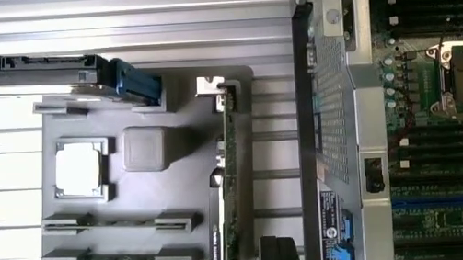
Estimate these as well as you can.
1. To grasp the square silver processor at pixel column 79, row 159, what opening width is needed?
around 46 mm
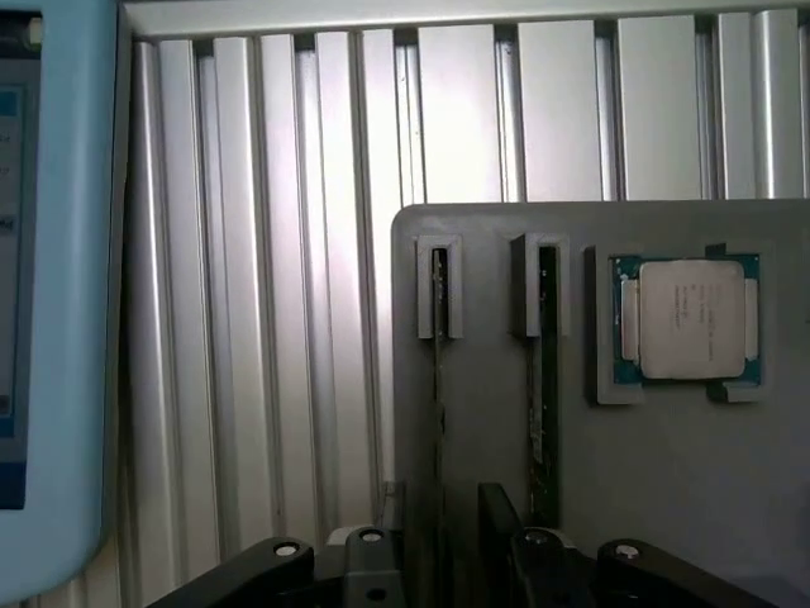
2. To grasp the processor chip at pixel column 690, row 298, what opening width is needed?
around 39 mm
